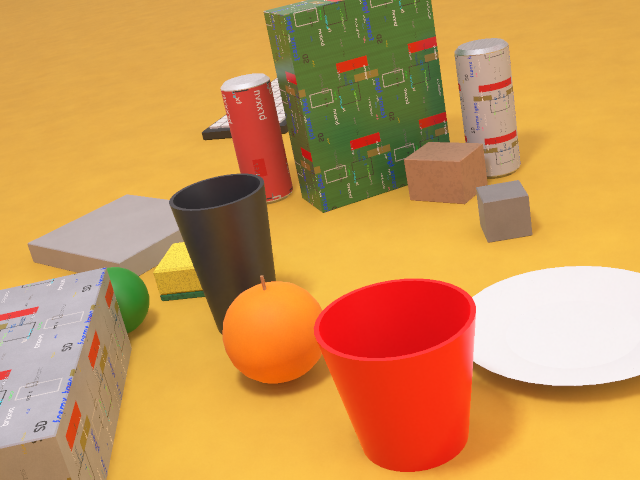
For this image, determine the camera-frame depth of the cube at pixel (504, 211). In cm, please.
73
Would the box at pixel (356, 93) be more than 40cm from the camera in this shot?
yes
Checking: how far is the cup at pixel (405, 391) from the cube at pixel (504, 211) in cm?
32
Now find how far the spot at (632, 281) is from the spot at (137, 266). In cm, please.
44
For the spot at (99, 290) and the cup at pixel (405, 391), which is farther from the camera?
spot at (99, 290)
